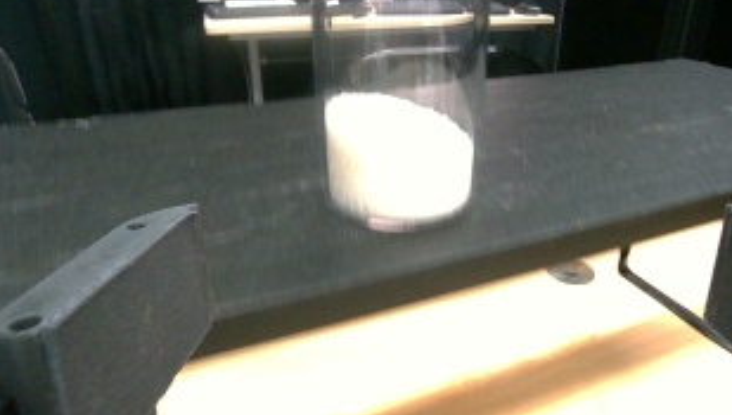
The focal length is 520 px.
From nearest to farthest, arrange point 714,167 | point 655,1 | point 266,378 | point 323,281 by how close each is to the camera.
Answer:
point 323,281, point 714,167, point 266,378, point 655,1

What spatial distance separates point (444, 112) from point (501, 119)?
0.139 m

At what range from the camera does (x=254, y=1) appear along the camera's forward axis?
187.1cm

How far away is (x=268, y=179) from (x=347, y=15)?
0.086 metres

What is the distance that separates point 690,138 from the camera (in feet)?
0.884

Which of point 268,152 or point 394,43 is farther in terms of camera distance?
point 268,152

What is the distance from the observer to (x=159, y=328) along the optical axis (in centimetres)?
8.2

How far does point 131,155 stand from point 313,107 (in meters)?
0.120

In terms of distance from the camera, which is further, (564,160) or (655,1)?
(655,1)

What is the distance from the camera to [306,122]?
0.313m

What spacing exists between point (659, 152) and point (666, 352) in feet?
0.720

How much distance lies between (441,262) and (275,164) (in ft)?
0.368

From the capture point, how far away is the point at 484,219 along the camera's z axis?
19.4 centimetres

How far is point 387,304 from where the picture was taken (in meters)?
0.166

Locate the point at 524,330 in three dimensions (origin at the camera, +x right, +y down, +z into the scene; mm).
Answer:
(134, 104, 428)

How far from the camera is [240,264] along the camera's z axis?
0.564 ft

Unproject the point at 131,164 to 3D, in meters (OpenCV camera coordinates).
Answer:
(-0.111, -0.021, 0.252)

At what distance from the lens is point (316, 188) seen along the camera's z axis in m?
0.225

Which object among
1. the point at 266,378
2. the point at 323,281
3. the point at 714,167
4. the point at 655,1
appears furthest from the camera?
the point at 655,1

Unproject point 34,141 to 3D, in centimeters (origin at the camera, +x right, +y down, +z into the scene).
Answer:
(-17.5, -3.6, 28.5)

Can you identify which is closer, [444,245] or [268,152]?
[444,245]

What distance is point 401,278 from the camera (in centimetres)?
16.5

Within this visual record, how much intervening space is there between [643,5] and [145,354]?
1.548m
